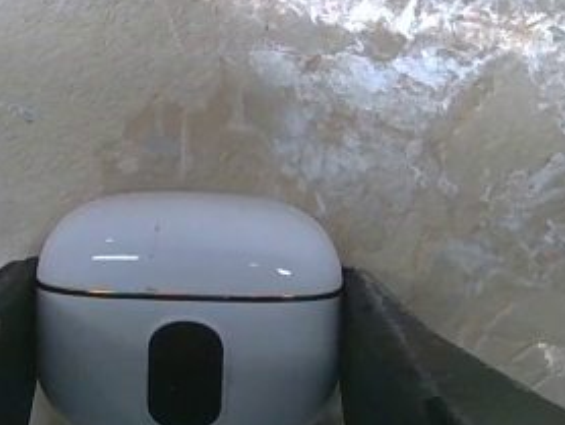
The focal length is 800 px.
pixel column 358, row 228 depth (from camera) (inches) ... 6.1
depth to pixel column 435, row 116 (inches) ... 6.0
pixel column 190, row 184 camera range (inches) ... 5.9
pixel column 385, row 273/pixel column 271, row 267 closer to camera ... pixel column 271, row 267
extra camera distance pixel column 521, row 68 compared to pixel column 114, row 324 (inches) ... 1.1
